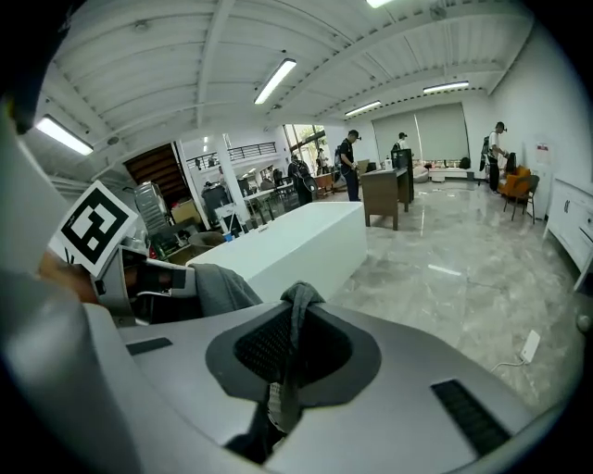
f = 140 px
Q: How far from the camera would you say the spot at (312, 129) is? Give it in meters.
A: 4.45 metres.
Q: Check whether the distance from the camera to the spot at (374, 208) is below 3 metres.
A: Yep.
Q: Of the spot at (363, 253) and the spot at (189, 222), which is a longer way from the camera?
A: The spot at (189, 222).
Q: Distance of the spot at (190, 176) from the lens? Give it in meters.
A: 2.83 metres.
